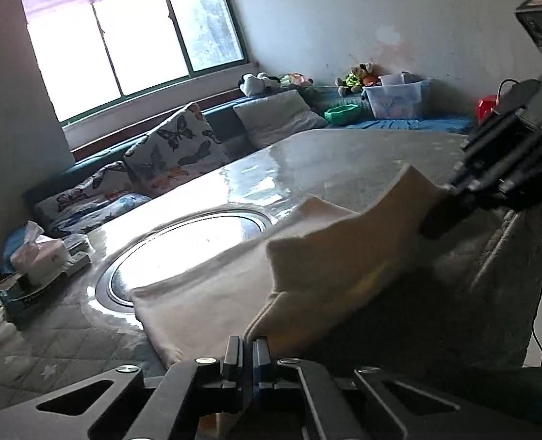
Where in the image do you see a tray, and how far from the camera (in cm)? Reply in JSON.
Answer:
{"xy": [24, 303], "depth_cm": 44.2}

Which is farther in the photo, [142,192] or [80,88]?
[80,88]

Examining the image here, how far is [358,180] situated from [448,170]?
0.151 metres

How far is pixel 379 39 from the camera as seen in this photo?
235.8cm

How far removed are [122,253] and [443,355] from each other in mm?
503

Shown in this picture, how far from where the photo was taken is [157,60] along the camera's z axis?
3.017 m

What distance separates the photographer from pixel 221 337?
0.296 meters

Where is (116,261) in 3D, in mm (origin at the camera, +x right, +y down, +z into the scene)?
(-249, 64, 540)

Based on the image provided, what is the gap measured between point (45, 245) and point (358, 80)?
2579 mm

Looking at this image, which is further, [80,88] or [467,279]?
[80,88]

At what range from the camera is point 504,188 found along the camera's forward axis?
16.9 centimetres

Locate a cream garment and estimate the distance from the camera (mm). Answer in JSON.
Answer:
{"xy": [225, 300], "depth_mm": 351}

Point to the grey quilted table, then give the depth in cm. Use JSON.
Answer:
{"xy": [41, 353], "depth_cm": 33.9}

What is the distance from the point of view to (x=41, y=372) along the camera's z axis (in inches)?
12.07

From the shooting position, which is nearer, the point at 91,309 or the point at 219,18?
the point at 91,309

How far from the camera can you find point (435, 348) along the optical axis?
0.234 meters

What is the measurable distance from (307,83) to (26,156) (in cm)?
229.1

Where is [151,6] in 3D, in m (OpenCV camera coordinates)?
(-1.074, -2.062, 2.844)

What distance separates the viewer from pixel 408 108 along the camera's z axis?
2.194 m

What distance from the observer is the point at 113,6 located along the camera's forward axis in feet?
8.617
